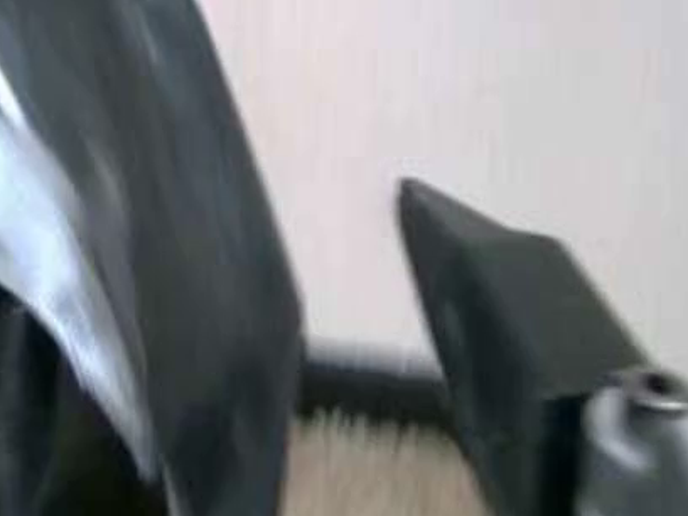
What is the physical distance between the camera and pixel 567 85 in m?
0.542

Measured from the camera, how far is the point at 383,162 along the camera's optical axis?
0.561 m

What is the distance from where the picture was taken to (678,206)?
593 millimetres

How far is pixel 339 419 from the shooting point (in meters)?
0.644

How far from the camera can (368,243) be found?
59.5 cm

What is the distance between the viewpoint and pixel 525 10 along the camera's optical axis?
0.516 meters

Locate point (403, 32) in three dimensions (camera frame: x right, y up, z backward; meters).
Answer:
(0.034, 0.104, -0.518)

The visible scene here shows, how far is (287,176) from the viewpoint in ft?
1.852

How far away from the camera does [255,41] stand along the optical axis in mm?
516

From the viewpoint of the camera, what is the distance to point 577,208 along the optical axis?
0.588 meters
